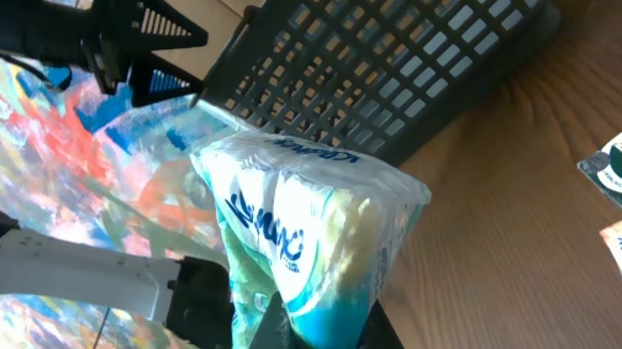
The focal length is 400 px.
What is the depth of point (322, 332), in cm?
6.9
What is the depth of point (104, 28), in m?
0.35
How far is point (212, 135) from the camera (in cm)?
102.0
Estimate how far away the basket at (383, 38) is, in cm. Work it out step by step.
True span ≈ 34.6 cm
Edge pixels: (219, 59), (522, 59)
Apparent span = 522 - 219 = 303 px
Depth = focal length × true span / apparent span = 400 × 34.6 / 303 = 45.7 cm
